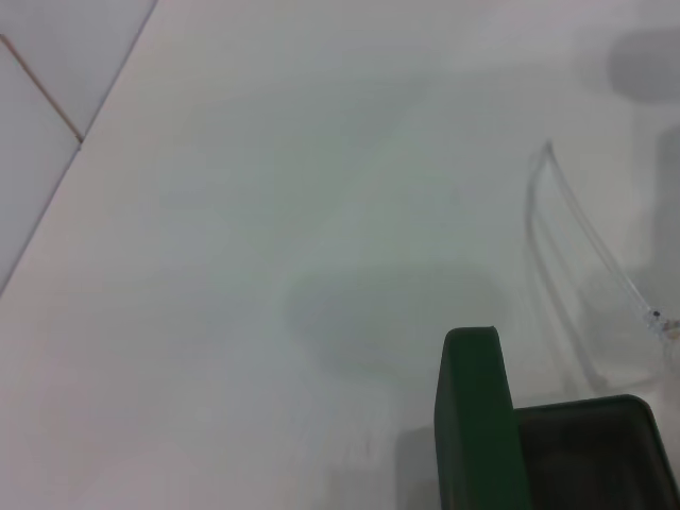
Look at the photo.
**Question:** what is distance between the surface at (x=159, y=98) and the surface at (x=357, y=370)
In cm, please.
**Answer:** 26.3 cm.

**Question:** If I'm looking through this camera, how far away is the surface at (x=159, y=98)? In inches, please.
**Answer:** 18.2 in.

